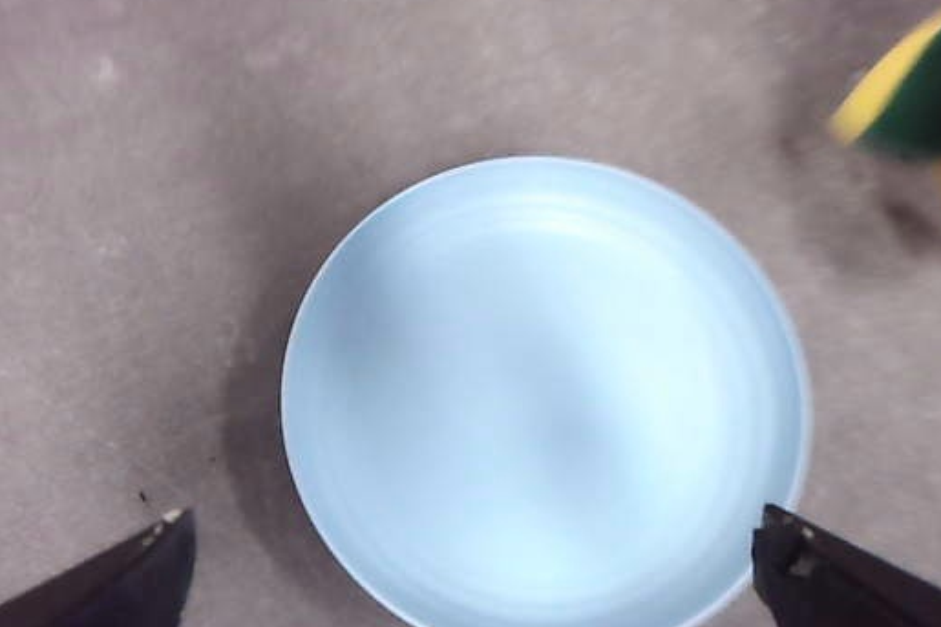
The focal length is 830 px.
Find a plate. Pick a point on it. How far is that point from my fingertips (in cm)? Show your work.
Where the fingertips would meet: at (477, 536), depth ≈ 13.3 cm
Plate: at (547, 390), depth ≈ 33.9 cm
Forward = object depth − fingertip depth = 33.9 − 13.3 = 20.6 cm
Right of the fingertips ≈ 2.9 cm
Down from the fingertips ≈ -1.8 cm
Straight-line distance = √(forward² + right² + down²) = √(20.6² + 2.9² + (-1.8)²) = 20.9 cm
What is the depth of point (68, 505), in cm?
31.7
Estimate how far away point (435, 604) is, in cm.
29.8
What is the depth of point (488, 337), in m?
0.346
